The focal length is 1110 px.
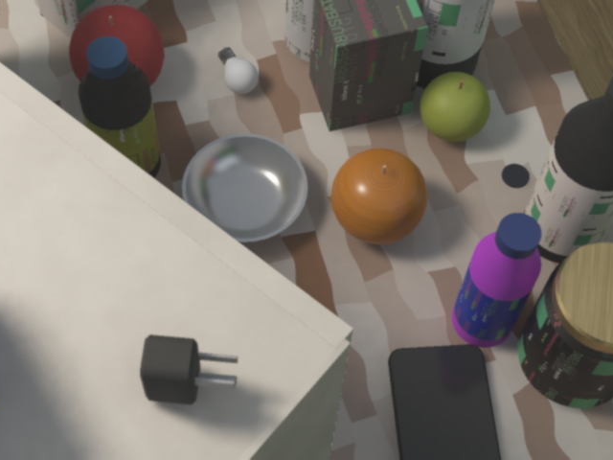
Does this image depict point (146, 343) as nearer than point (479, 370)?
Yes

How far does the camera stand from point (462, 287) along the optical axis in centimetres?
85.4

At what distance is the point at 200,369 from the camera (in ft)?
1.792

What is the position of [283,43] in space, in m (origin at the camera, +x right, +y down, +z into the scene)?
(-0.021, -0.172, 1.027)

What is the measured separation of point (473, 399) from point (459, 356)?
0.117 ft

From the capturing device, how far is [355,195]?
878mm

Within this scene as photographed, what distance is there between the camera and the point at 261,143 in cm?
94.8

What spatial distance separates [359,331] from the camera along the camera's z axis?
2.929 feet

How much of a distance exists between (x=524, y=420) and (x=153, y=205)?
0.403 meters

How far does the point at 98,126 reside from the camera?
34.10 inches

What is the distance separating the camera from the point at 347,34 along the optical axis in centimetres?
88.1

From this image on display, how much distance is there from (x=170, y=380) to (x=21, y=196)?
0.489ft

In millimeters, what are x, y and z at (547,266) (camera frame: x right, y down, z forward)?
(199, 30, 926)

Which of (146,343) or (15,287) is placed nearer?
(146,343)

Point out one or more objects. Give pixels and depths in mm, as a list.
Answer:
- coin [515,175]: 965 mm
- bottle [592,167]: 805 mm
- plug [178,370]: 505 mm

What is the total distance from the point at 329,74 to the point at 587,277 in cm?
27.9

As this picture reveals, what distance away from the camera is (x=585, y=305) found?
77.7 cm
